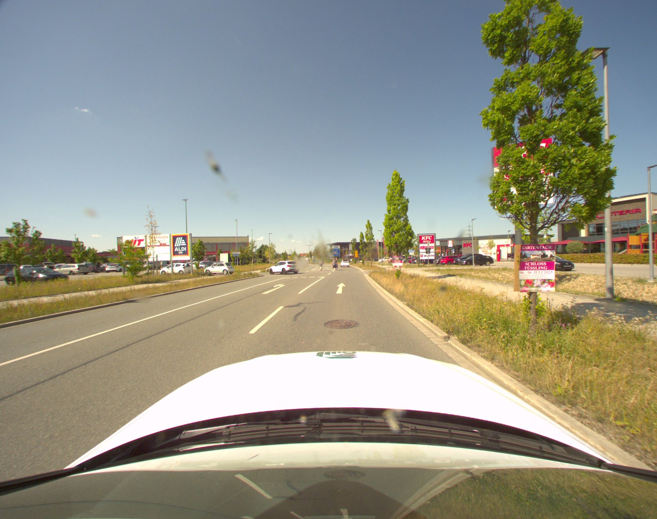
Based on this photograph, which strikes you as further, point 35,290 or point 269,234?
point 269,234

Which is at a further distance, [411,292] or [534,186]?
[411,292]

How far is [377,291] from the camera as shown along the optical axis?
449 inches

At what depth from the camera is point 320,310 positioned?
7.34 metres

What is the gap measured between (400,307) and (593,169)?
502 centimetres

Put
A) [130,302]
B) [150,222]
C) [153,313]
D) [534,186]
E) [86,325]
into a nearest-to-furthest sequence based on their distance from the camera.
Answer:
1. [534,186]
2. [86,325]
3. [153,313]
4. [130,302]
5. [150,222]

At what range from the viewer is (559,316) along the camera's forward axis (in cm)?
499

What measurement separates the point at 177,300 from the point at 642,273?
27.2m

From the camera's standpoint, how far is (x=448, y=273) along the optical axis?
19.6m

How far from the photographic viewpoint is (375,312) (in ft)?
22.3

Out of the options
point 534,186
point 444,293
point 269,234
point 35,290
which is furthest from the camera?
point 269,234

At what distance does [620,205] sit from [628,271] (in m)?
33.3

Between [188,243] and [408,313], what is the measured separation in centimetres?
2617

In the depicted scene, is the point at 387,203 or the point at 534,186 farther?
the point at 387,203

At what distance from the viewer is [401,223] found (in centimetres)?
1463

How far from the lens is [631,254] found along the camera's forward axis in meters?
24.8

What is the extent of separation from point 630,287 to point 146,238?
38.4m

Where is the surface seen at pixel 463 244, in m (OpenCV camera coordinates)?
(37.63, -3.71, 70.89)

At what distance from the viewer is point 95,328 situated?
6.08 meters

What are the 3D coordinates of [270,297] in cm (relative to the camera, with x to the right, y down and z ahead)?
(-265, 163, 1036)

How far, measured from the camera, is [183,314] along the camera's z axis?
726 cm

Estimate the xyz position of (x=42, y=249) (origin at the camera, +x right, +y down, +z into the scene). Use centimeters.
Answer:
(-2158, -63, 1824)

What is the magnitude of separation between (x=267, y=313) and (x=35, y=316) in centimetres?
739
